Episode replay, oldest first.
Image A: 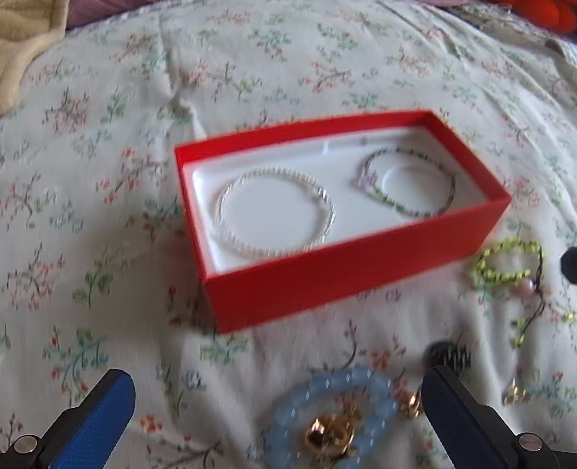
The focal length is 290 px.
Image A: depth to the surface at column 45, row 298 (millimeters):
175
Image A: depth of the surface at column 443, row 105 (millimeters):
314
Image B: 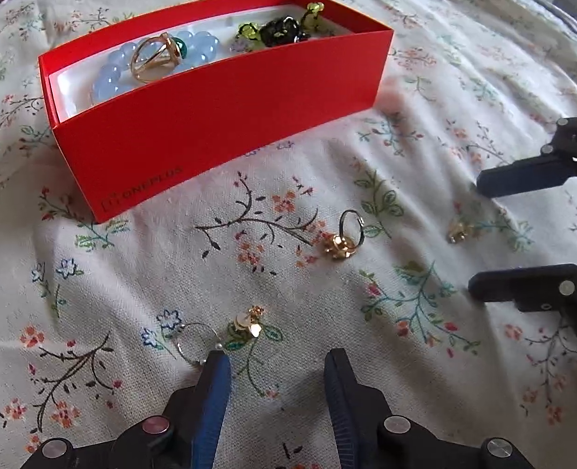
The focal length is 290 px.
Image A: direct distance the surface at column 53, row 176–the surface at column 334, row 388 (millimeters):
273
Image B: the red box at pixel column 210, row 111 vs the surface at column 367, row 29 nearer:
red box at pixel column 210, row 111
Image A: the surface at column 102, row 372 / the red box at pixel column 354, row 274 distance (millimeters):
145
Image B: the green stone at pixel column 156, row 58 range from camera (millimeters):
146
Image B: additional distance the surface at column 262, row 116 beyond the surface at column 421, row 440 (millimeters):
98
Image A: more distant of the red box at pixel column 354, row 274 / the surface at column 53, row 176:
surface at column 53, row 176
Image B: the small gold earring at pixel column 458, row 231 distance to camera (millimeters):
159
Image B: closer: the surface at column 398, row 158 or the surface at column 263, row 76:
surface at column 263, row 76
